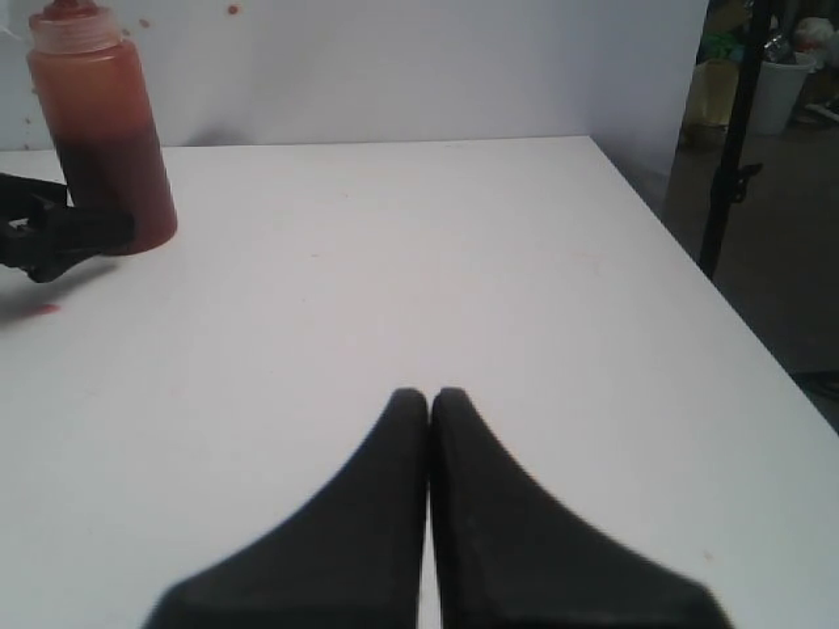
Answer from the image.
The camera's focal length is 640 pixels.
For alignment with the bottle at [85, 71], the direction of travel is left.
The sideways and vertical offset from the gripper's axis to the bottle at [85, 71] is 22 centimetres left and 6 centimetres up.
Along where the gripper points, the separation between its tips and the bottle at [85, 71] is 35 centimetres.
